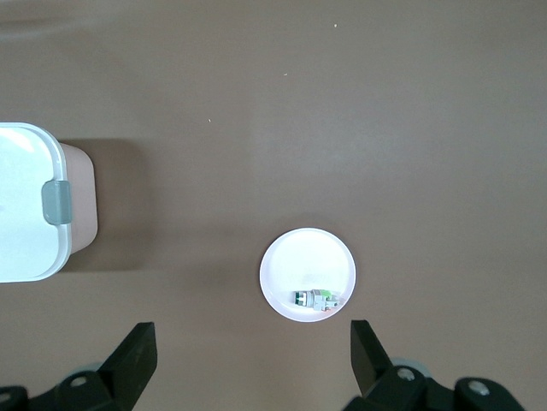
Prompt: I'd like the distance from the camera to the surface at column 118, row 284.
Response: Depth: 0.652 meters.

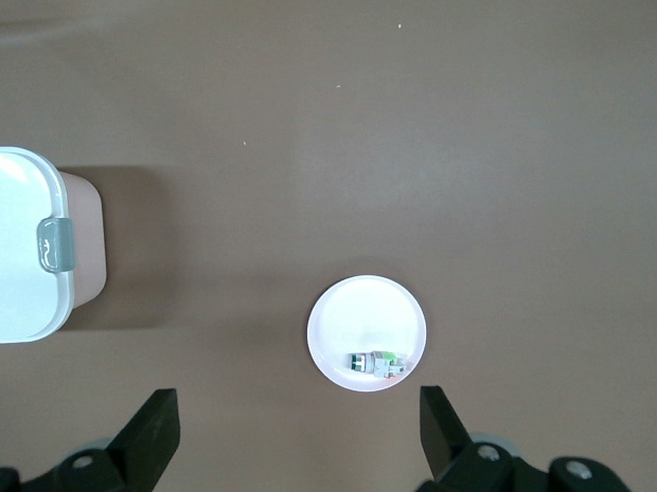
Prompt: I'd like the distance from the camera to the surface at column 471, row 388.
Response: Depth: 0.656 meters.

